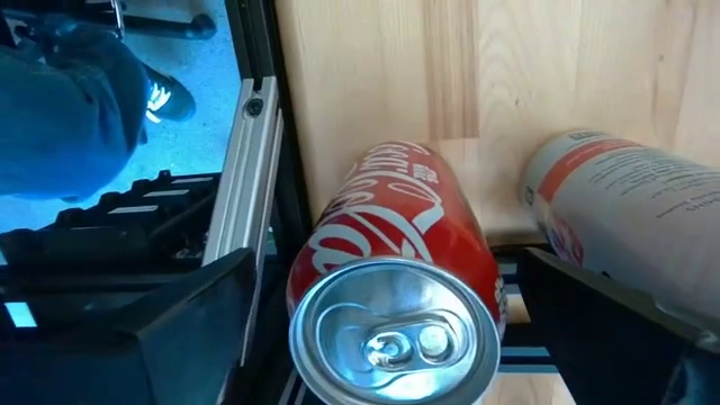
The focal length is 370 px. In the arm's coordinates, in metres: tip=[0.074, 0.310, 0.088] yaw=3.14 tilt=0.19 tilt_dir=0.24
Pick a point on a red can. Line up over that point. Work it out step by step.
Red can: pixel (393, 235)
Spot straight below the gripper: (396, 264)
Error right in the picture: about -0.001 m
Error up in the picture: about 0.015 m
Picture right, in the arm's axes = (cos(yaw), sin(yaw)) = (cos(3.14), sin(3.14)) = (-1.000, 0.002)
Picture up, in the arm's axes = (-sin(yaw), cos(yaw)) = (-0.002, -1.000)
Move = error right * picture right + error up * picture up = -0.001 * (-1.000, 0.002) + 0.015 * (-0.002, -1.000) = (0.001, -0.015) m
Target = tip + move = (0.074, 0.310) + (0.001, -0.015) = (0.075, 0.295) m
Distance to move = sqrt(0.001^2 + (-0.015)^2) = 0.015 m
Lined up to begin with (within 0.02 m)? 0.015 < 0.02, so yes
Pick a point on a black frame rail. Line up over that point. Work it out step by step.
Black frame rail: pixel (291, 171)
Spot straight below the gripper: (396, 264)
Error right in the picture: about -0.064 m
Error up in the picture: about -0.002 m
Picture right, in the arm's axes = (cos(yaw), sin(yaw)) = (cos(3.14), sin(3.14)) = (-1.000, 0.002)
Picture up, in the arm's axes = (-sin(yaw), cos(yaw)) = (-0.002, -1.000)
Move = error right * picture right + error up * picture up = -0.064 * (-1.000, 0.002) + (-0.002) * (-0.002, -1.000) = (0.064, 0.002) m
Target = tip + move = (0.074, 0.310) + (0.064, 0.002) = (0.138, 0.312) m
Distance to move = sqrt(0.064^2 + 0.002^2) = 0.064 m
Lined up to begin with (within 0.02 m)? 0.064 >= 0.02, so no
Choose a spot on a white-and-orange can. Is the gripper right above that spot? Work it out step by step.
White-and-orange can: pixel (630, 192)
Spot straight below the gripper: (396, 264)
Error right in the picture: about 0.067 m
Error up in the picture: about 0.020 m
Picture right, in the arm's axes = (cos(yaw), sin(yaw)) = (cos(3.14), sin(3.14)) = (-1.000, 0.002)
Picture up, in the arm's axes = (-sin(yaw), cos(yaw)) = (-0.002, -1.000)
Move = error right * picture right + error up * picture up = 0.067 * (-1.000, 0.002) + 0.020 * (-0.002, -1.000) = (-0.067, -0.020) m
Target = tip + move = (0.074, 0.310) + (-0.067, -0.020) = (0.007, 0.290) m
Distance to move = sqrt((-0.067)^2 + (-0.020)^2) = 0.070 m
Lined up (within 0.02 m)? 0.070 >= 0.02, so no
